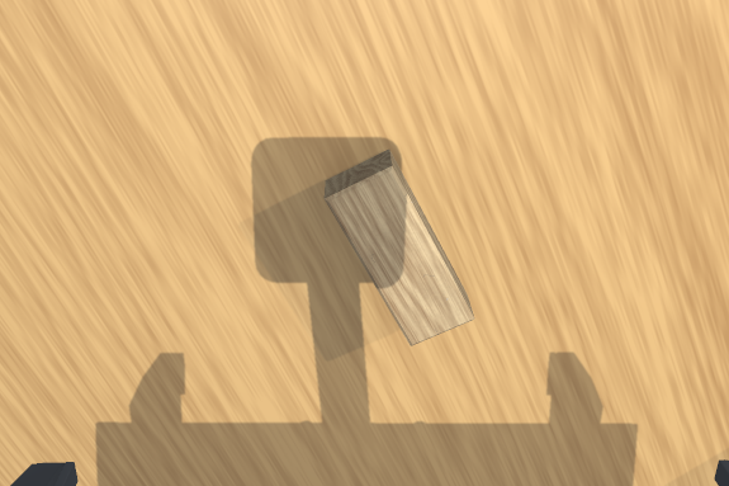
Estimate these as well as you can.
- left or right from the fingertips to the spot at pixel (x=236, y=216): left
- alignment offset from the tool axis to the block (cm): right: 0.7 and up: 0.5
- depth at the block (cm): 18.4
- the spot at pixel (x=450, y=341) L-R distance from jaws (cm): right: 2.7
- forward fingertip travel left to the spot at pixel (x=236, y=216) (cm): 9.0
- the spot at pixel (x=57, y=329) ahead of fingertips along the tool axis (cm): 9.2
